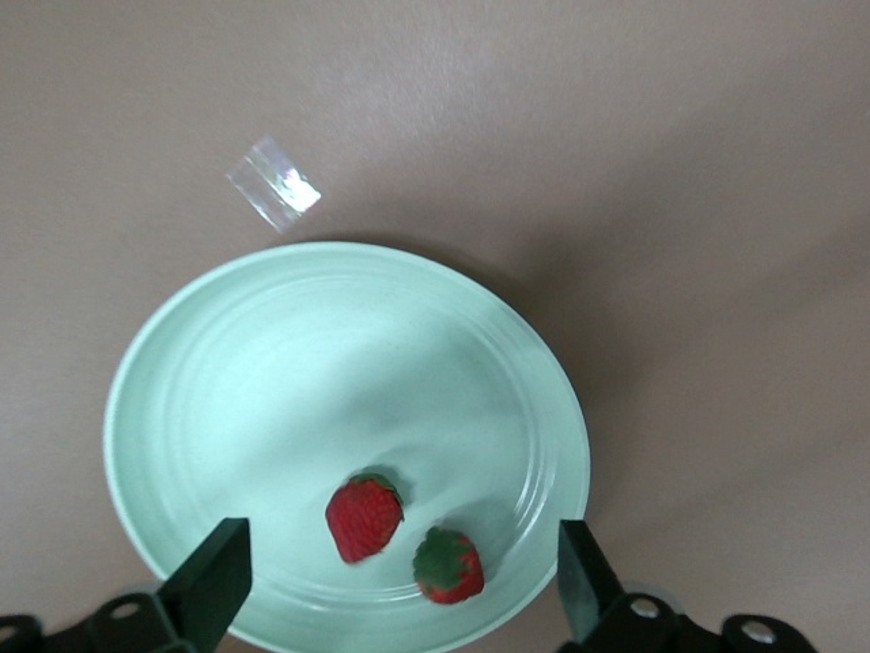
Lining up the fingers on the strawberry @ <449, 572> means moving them 15 mm right and 47 mm down.
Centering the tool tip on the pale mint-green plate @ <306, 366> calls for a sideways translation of 46 mm left.
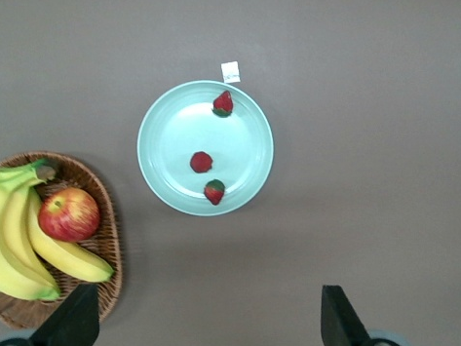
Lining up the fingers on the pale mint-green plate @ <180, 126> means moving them 72 mm left and 63 mm up.
